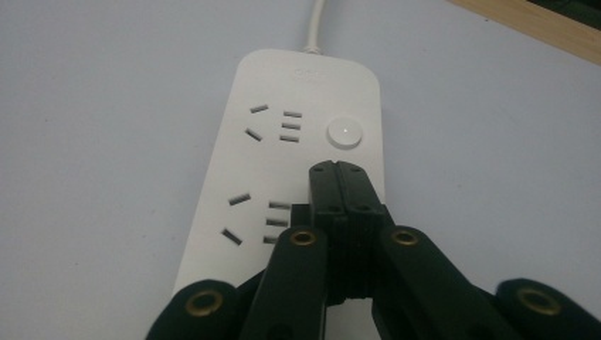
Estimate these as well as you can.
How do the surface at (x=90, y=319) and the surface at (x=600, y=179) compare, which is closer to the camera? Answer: the surface at (x=90, y=319)
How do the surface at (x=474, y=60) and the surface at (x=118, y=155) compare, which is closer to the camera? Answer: the surface at (x=118, y=155)
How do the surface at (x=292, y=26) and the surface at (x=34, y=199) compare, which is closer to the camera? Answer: the surface at (x=34, y=199)
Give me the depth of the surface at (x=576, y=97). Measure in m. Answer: 0.202 m
